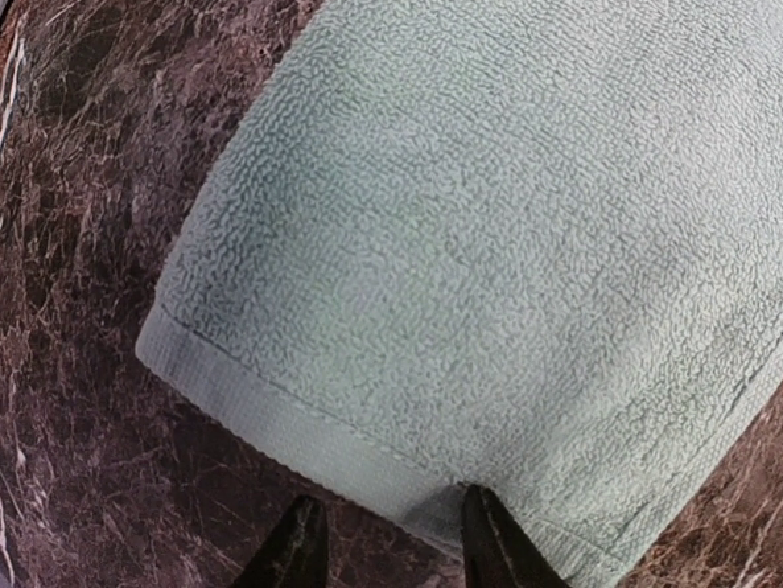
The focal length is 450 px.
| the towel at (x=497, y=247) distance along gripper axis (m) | 0.02 |
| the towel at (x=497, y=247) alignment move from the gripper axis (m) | right: 0.02 / up: 0.06 |
